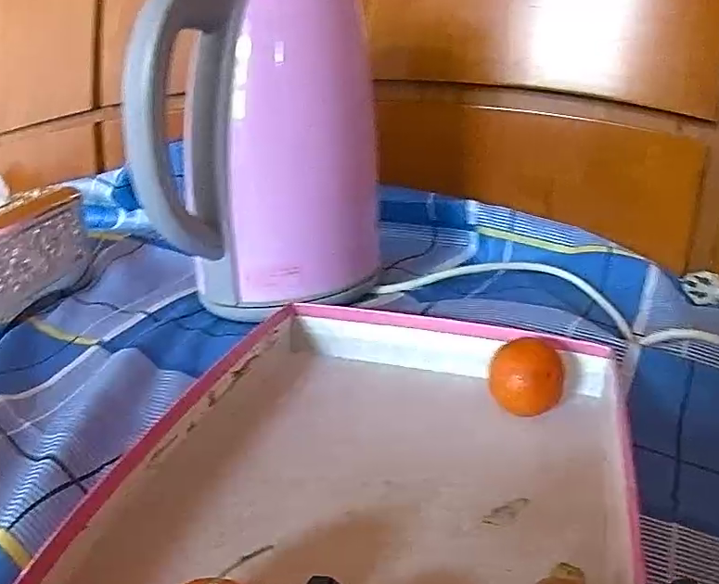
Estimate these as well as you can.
the depth at the spot at (249, 40)? Tell me briefly.
Answer:
Its depth is about 334 mm.
Which is farther out, the spot at (421, 233) or the spot at (510, 294)? Tell me briefly.
Answer:
The spot at (421, 233).
How much distance separates the camera from the spot at (316, 484)? Tell me briefly.
Answer:
Roughly 230 mm from the viewpoint.
